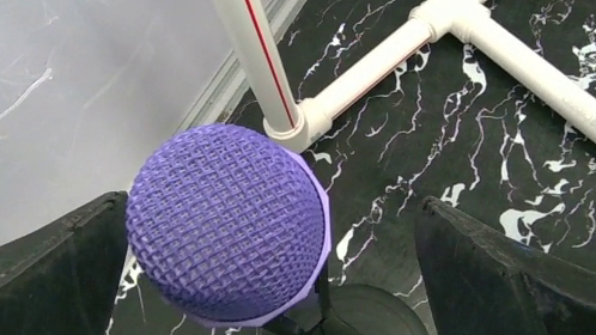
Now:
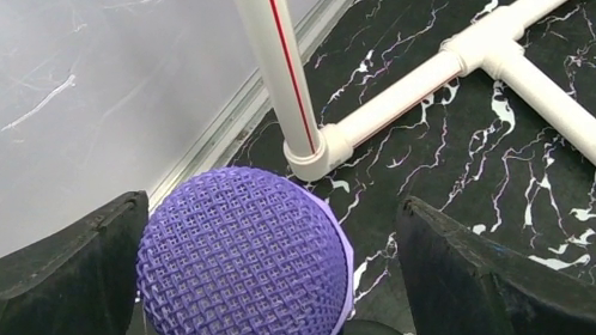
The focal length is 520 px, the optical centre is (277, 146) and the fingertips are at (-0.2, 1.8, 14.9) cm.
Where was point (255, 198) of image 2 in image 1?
[231, 149]
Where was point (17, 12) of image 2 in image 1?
out of view
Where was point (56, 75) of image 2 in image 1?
[33, 70]
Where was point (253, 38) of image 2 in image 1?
[225, 20]
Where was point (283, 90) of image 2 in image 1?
[258, 69]
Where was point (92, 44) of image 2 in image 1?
[66, 36]
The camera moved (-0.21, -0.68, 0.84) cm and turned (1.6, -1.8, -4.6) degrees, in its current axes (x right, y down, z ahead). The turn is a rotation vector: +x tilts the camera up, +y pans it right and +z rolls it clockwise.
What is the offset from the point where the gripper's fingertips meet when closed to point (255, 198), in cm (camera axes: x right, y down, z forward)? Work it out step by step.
Same point in image 1: (231, 149)
Lens distortion: small
Corrected for the turn = (231, 149) rotated by (-1.6, 1.8, 4.6) degrees = (247, 160)
Parallax in y = 160 - 198 = -38 px
Pixels from centre = 160 - 146 = 14 px
Depth = (focal length × move down - pixels from centre × move ahead) / parallax = (520 × (-0.68) - 14 × 0.84) / (-38) = (-353.6 - 11.76) / (-38) = -365.36 / (-38) = 9.6 cm
Right of the camera = (x - centre x) × depth / focal length = (255 - 277) × 9.6 / 520 = -0.4 cm
Down from the camera = (y - centre y) × depth / focal length = (198 - 146) × 9.6 / 520 = 1.0 cm
Offset = (right, down, depth) - fingertips = (-0.4, 1.0, 9.6) - (-0.2, 1.8, 14.9) = (-0.2, -0.8, -5.3) cm
Between the fingers? no
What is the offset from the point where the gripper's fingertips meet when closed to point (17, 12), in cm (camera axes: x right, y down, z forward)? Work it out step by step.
Same point in image 1: out of view, so can't triangulate
Depth by eye ≈ 29.8 cm
Right of the camera ≈ -15.1 cm
Down from the camera ≈ -7.8 cm
Offset = (right, down, depth) - fingertips = (-15.1, -7.8, 29.8) - (-0.2, 1.8, 14.9) = (-14.9, -9.6, 14.9) cm
Between the fingers? no
